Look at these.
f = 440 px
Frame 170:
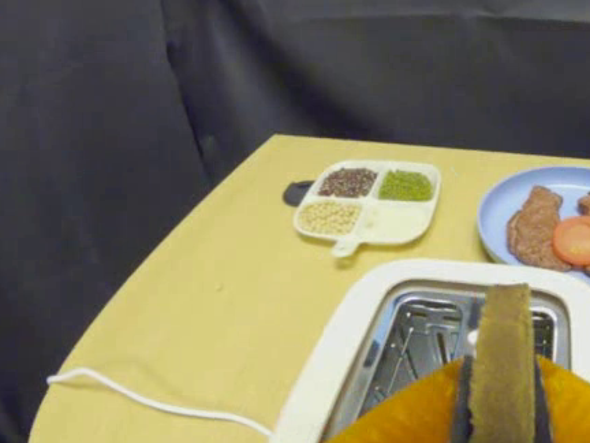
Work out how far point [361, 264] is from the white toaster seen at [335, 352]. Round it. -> About 0.29 meters, straight-line.
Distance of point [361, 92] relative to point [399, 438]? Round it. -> I get 0.71 meters.
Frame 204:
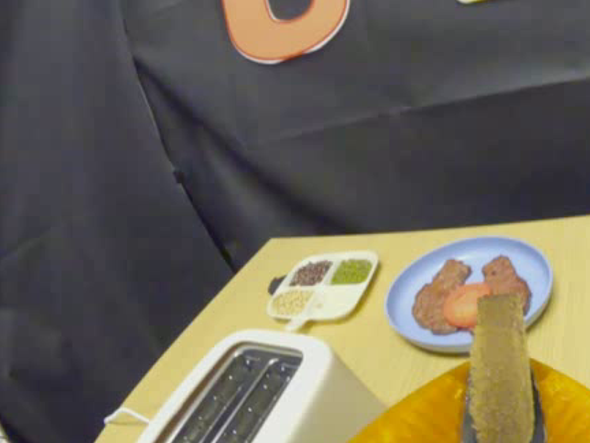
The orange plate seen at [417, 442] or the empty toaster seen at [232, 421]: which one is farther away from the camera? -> It would be the empty toaster.
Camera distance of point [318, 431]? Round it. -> Roughly 0.25 meters.
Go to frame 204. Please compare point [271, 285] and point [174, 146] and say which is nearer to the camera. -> I'd say point [271, 285].
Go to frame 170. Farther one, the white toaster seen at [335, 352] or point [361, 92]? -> Looks like point [361, 92].
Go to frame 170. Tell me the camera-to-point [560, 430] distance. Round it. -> The depth is 0.08 meters.
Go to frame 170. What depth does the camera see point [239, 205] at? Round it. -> That's 0.61 meters.
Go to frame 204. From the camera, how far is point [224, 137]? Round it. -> Around 0.95 meters.
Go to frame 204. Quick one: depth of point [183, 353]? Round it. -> Somewhere near 0.68 meters.
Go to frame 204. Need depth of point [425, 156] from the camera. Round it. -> About 0.76 meters.
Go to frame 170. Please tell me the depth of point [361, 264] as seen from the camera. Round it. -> It's 0.46 meters away.
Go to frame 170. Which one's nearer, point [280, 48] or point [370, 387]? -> It's point [370, 387].
